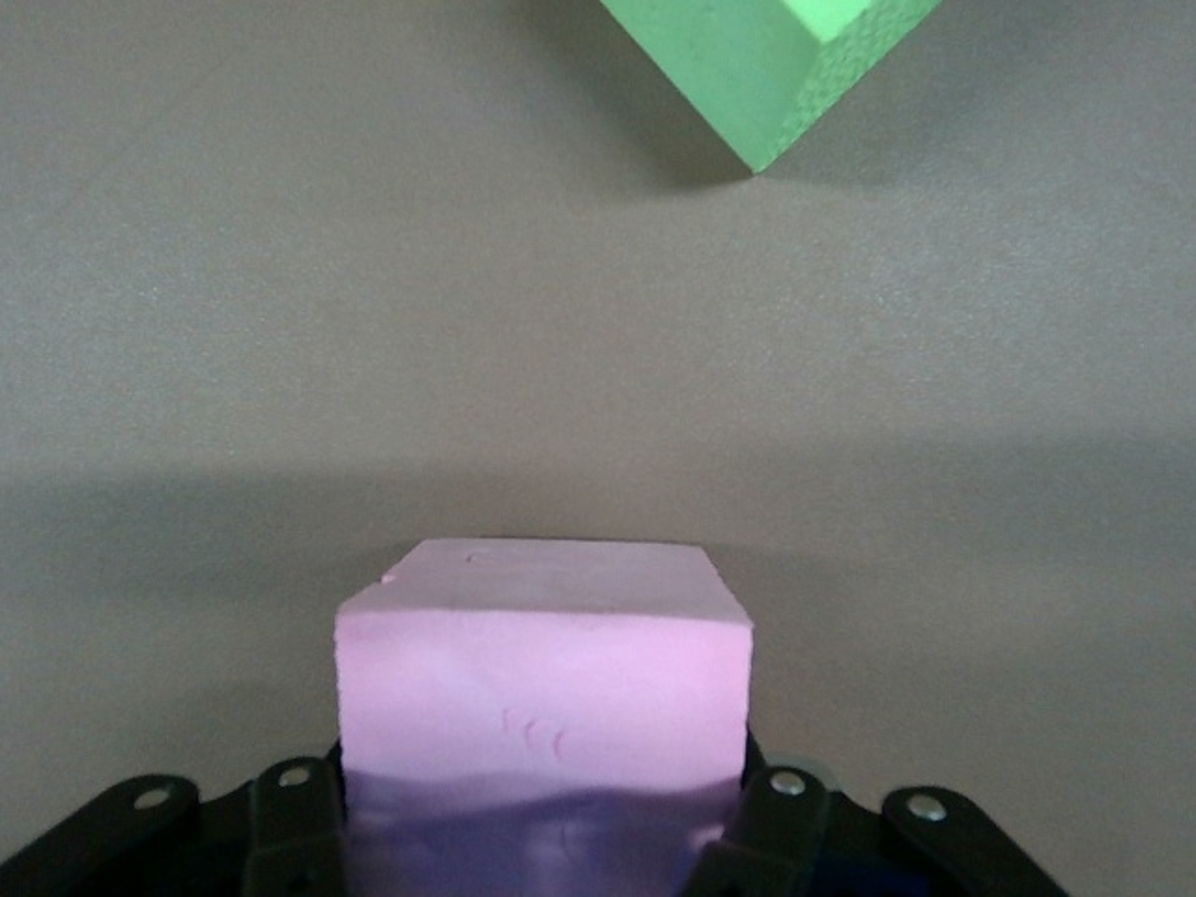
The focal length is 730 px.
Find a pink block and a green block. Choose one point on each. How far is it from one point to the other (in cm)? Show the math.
Pink block: pixel (546, 692), depth ≈ 10.7 cm
Green block: pixel (761, 66), depth ≈ 12.8 cm
Difference in the image plane ≈ 11.0 cm
Depth difference = 12.8 - 10.7 = 2.1 cm
Total distance = √(difference in the image plane² + depth difference²) = √(11.0² + 2.1²) = 11.2 cm
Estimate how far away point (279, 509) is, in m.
0.173
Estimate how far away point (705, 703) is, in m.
0.108
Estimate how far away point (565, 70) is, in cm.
16.6
